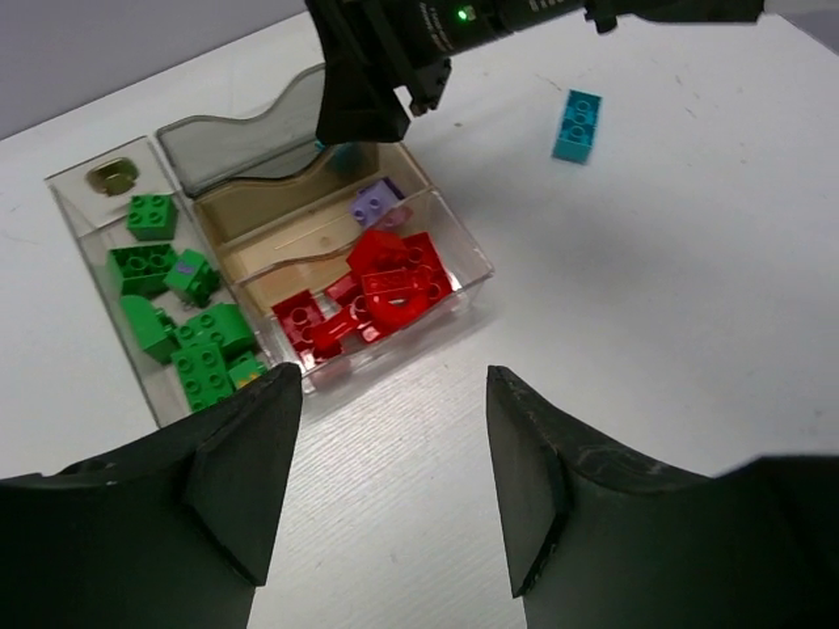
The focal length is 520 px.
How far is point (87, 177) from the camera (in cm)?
38.9
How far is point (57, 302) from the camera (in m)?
0.41
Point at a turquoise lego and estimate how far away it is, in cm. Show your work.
Location: (578, 125)
Endpoints: (560, 122), (594, 131)
Size in the image = √((594 − 560)² + (131 − 122)²) = 35 px
Real size ≈ 3.2 cm
Distance from the camera = focal length × real size ÷ size in the image = 520 × 3.2 ÷ 35 = 47.5 cm
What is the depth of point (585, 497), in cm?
6.4
